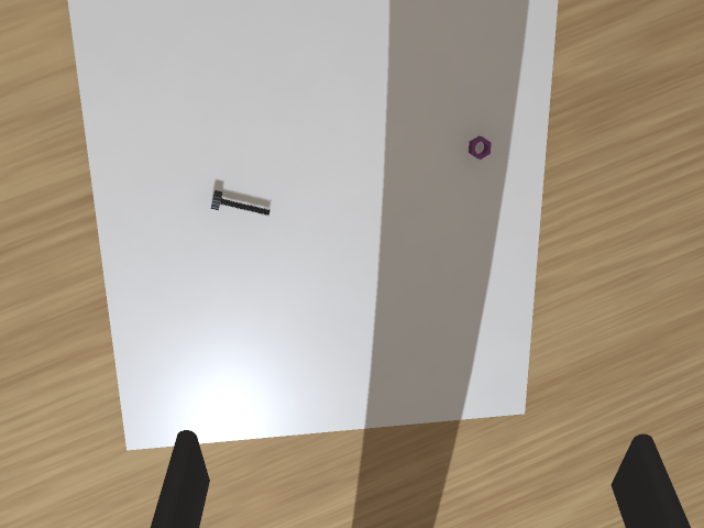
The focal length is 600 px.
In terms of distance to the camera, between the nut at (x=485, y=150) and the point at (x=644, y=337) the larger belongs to the point at (x=644, y=337).
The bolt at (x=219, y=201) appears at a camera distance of 37.1 cm.
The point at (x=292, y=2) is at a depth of 35.7 cm.
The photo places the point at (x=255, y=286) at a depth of 40.2 cm.
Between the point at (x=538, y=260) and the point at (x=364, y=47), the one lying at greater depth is the point at (x=538, y=260).
